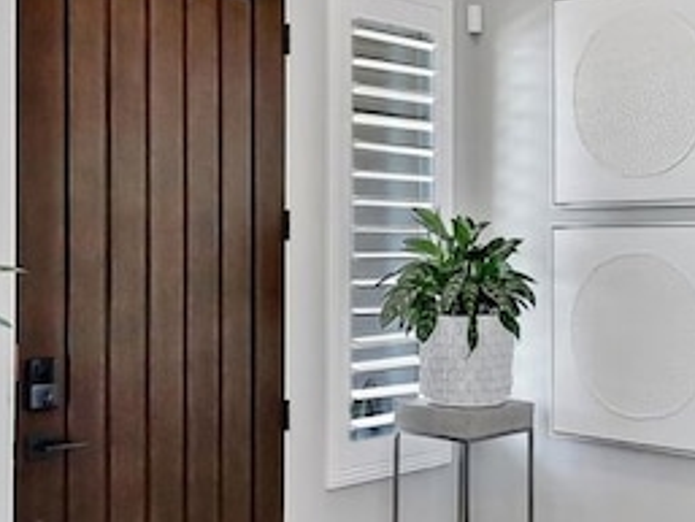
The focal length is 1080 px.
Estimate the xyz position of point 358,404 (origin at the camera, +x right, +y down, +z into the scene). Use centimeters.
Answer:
(5, 52, 399)

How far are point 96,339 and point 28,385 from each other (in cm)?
23

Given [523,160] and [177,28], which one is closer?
[177,28]

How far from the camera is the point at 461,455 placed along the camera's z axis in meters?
4.17

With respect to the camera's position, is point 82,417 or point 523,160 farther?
point 523,160

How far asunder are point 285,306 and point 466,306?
24.7 inches

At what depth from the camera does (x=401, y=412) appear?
154 inches

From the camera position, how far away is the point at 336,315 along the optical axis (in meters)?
3.92

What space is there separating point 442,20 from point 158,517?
213 cm

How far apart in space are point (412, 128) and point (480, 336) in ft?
2.96

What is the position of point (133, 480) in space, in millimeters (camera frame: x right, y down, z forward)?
(-635, 669, 3475)

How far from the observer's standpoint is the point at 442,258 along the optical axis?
386cm

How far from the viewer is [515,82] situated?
4.25 m

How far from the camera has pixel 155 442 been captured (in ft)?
11.6

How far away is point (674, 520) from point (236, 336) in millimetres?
1660

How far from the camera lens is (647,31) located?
3.71m

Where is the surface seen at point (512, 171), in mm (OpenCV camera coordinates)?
(661, -357, 4252)

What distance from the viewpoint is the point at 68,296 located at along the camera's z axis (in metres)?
3.31

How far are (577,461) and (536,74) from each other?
1.51 metres

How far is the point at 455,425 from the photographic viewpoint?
3.71 m
